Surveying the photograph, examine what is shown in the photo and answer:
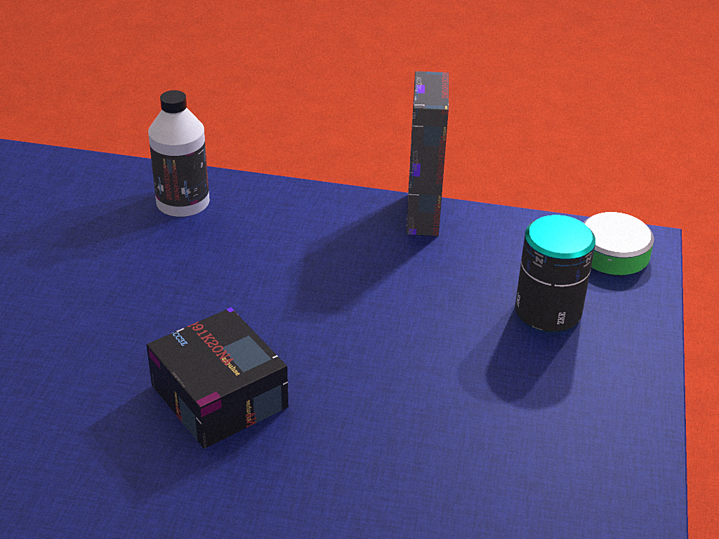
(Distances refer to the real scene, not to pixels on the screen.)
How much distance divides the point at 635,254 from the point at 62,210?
687 millimetres

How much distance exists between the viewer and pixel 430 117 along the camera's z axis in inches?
50.69

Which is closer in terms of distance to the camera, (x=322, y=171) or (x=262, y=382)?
(x=262, y=382)

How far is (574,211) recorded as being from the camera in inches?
108.61

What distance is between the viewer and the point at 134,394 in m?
1.18

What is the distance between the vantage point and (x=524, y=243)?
4.010ft

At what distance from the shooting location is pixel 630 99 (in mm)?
3167

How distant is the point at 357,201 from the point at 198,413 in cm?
43.8

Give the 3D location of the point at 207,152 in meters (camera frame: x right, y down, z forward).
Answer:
(-0.383, -0.295, 2.924)

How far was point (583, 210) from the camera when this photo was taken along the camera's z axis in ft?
9.06

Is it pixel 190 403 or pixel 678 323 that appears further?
pixel 678 323

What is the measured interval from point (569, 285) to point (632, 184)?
1.71 metres

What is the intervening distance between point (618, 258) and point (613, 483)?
312mm

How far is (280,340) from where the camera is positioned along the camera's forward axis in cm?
124.5

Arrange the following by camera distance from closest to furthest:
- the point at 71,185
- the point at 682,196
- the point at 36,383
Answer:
the point at 36,383
the point at 71,185
the point at 682,196

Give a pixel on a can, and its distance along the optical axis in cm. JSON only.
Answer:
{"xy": [554, 273], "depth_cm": 120.6}

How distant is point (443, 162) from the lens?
4.344 feet

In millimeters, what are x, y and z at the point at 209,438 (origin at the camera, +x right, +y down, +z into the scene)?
(-145, 163, 1119)
